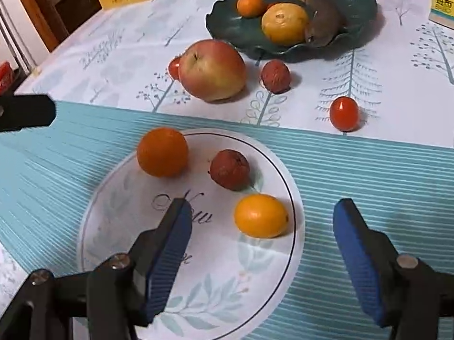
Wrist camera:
The small red fruit seen at (344, 110) lies, in relation to the white patterned plate seen at (233, 278), on the right side of it in the image.
Left/right direction to push the yellow lemon-like fruit seen at (259, 215) to the small red fruit seen at (344, 110): right.
In image terms, the vertical direction the white patterned plate seen at (233, 278) must move to reach the yellow lemon-like fruit seen at (259, 215) is up.
Sliding the yellow lemon-like fruit seen at (259, 215) over to the small red fruit seen at (344, 110) would move it in the image in this vertical direction: up.
